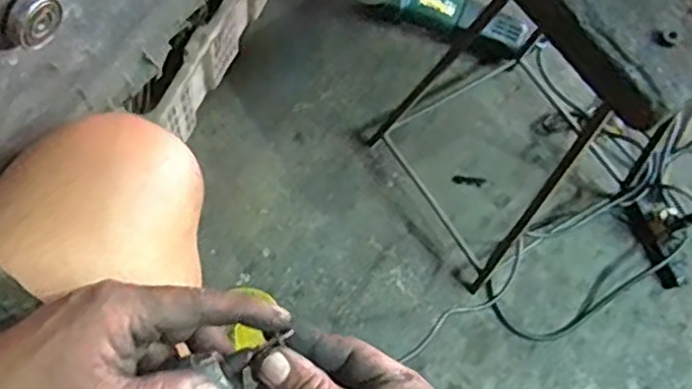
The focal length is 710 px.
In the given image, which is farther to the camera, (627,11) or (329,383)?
(627,11)

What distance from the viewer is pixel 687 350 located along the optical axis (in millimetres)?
995

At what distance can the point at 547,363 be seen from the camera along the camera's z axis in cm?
96.6

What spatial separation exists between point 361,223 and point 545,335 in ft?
0.941

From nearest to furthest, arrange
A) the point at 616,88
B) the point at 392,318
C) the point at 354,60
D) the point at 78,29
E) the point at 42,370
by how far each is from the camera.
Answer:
the point at 42,370, the point at 78,29, the point at 616,88, the point at 392,318, the point at 354,60

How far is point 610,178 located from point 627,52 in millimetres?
532

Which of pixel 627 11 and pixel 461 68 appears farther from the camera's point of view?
pixel 461 68

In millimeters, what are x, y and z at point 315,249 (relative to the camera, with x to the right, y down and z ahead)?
(-44, 76, 982)

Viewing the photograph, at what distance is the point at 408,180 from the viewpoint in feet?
3.380

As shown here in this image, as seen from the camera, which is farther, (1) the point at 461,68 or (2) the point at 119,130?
(1) the point at 461,68

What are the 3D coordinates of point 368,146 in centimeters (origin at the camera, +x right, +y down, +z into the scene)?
(3.1, -6.9, 104.1)

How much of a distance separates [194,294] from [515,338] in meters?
0.704

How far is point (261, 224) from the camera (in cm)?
98.4

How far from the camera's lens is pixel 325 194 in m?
1.007

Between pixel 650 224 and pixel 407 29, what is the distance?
446 millimetres

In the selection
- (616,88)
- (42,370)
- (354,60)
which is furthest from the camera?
(354,60)

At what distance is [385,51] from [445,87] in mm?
106

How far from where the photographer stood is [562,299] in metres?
0.996

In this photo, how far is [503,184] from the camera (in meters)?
1.054

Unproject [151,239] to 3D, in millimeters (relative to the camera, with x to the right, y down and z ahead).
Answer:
(-118, 27, 423)

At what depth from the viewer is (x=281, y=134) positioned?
103.5 cm

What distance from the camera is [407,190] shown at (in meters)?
1.026

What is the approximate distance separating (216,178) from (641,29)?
23.67 inches
